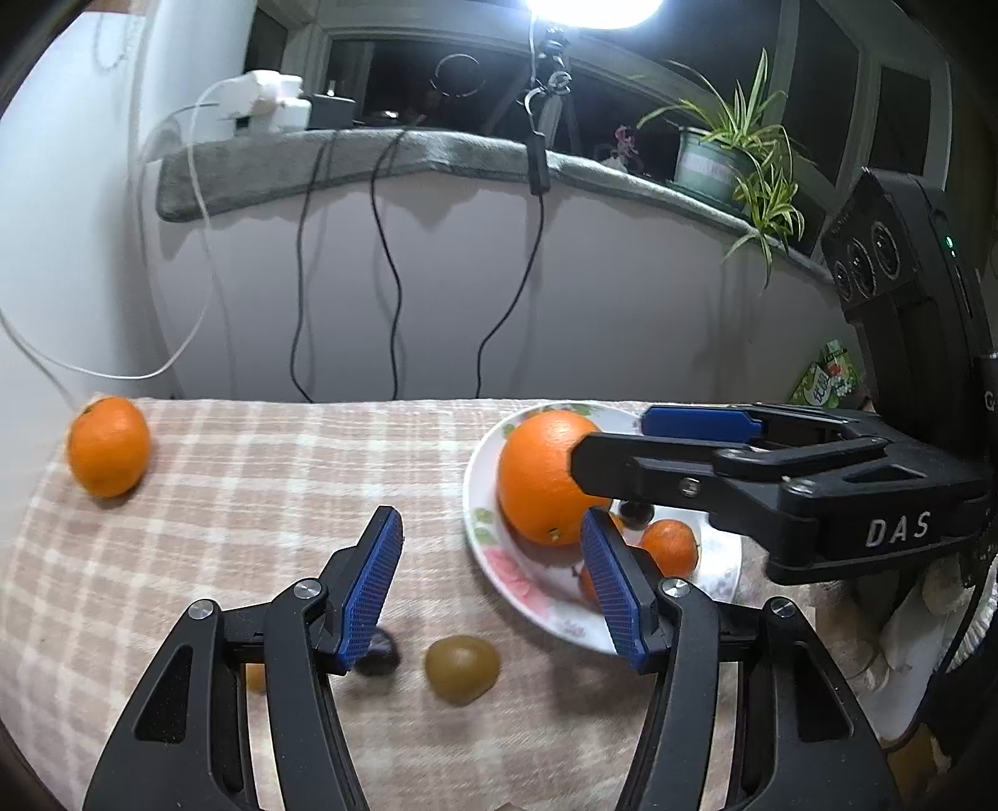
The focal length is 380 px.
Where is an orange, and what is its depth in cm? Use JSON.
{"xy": [542, 502], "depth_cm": 17.4}
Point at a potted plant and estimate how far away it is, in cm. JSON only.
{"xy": [746, 147], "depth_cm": 34.4}
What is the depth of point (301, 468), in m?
0.223
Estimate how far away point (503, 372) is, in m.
0.512
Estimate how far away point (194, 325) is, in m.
0.361
